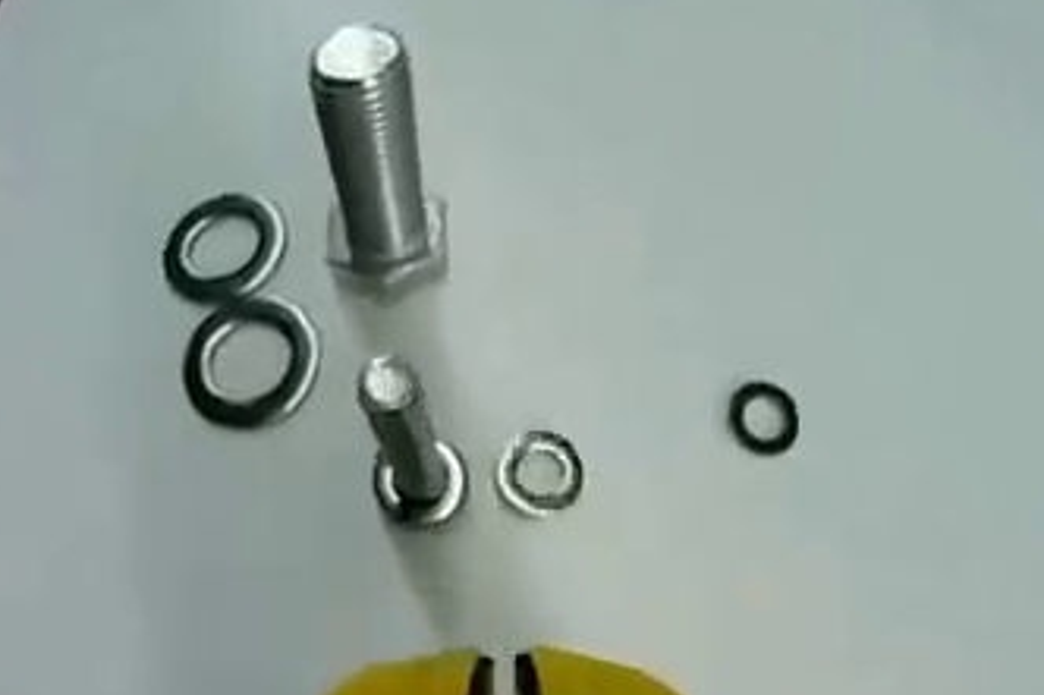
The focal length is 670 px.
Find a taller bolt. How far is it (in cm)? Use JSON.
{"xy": [375, 152], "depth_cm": 12.7}
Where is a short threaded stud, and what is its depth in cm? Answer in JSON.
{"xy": [413, 448], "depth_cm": 10.7}
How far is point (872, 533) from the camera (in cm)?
13.9
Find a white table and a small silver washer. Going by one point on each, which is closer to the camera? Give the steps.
White table: at (932, 77), depth ≈ 21.5 cm
Small silver washer: at (539, 473), depth ≈ 14.9 cm
Depths: 14.9 < 21.5
Closer: small silver washer
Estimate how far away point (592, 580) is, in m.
0.138
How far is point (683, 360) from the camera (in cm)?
16.0
